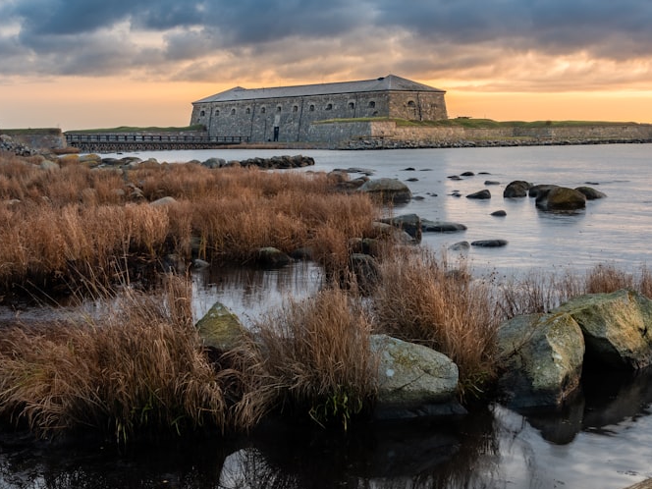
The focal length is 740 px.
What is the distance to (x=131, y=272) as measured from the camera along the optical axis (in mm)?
11826

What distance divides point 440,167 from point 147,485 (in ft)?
151

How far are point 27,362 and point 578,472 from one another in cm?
460

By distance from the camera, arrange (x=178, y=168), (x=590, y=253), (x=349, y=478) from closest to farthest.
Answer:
(x=349, y=478), (x=590, y=253), (x=178, y=168)

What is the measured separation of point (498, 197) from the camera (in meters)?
28.2

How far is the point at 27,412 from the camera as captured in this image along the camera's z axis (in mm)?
6136

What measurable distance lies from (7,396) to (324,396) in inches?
103

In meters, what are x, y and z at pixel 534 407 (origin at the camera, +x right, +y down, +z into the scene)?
(1.94, 1.52, 6.87)

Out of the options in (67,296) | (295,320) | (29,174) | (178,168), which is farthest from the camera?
(178,168)

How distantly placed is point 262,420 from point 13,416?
203cm

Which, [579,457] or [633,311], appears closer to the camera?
[579,457]

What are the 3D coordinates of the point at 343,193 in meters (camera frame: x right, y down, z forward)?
(0.46, -1.36, 19.80)

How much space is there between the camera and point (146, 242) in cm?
1302

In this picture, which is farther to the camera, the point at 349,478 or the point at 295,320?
the point at 295,320

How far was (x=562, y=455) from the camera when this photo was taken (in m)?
5.98

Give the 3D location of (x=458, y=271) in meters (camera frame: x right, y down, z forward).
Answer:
(1.54, 0.31, 8.58)

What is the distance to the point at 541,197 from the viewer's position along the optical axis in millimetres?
25949

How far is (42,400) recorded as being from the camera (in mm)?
6073

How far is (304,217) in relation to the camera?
15784mm

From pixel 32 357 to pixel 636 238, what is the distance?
1540 centimetres

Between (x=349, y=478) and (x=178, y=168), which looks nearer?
(x=349, y=478)

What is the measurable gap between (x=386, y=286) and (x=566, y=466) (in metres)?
2.96

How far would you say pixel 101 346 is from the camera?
614cm
